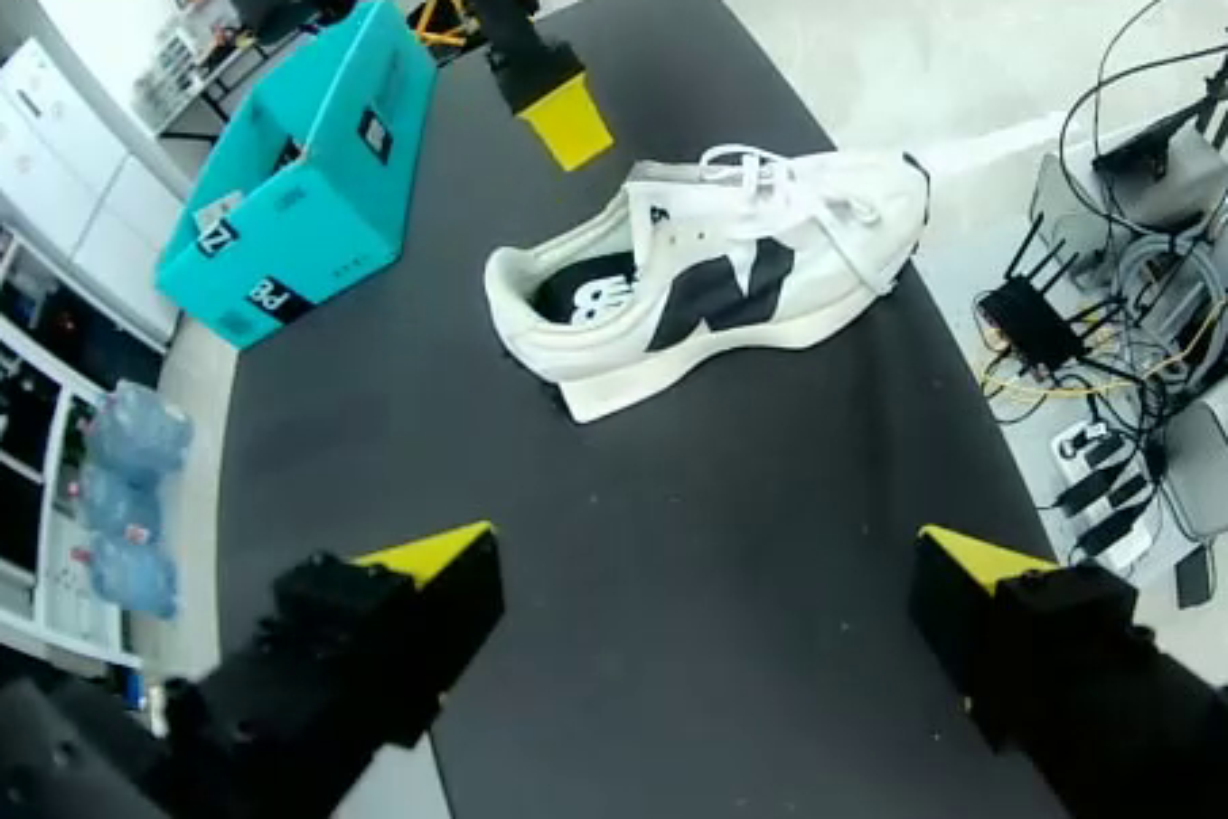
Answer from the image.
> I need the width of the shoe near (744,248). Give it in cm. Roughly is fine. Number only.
12
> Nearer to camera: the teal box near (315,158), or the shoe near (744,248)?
shoe
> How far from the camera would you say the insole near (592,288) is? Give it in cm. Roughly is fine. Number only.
37
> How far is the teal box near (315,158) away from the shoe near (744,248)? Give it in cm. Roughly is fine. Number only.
38
